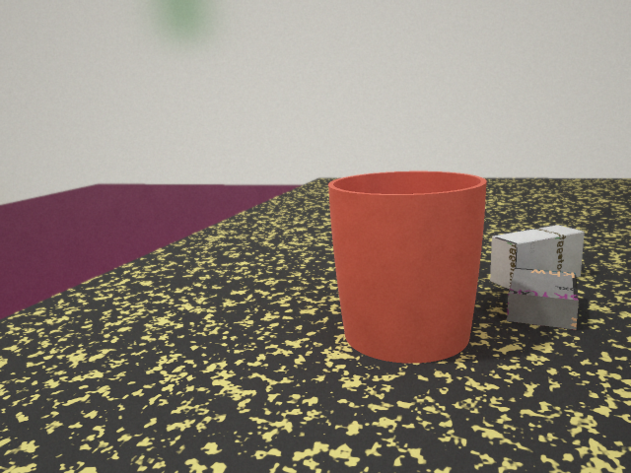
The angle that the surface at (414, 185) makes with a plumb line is 1 degree.
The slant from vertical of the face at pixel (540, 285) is 90 degrees.
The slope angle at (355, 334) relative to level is 83 degrees.
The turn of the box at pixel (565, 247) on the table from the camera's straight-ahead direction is 69 degrees.
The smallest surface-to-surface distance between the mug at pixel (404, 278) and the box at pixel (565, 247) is 3.5 cm.
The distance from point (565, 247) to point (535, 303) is 9.9 cm.
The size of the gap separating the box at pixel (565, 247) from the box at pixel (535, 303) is 0.5 cm.
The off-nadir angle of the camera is 75 degrees.
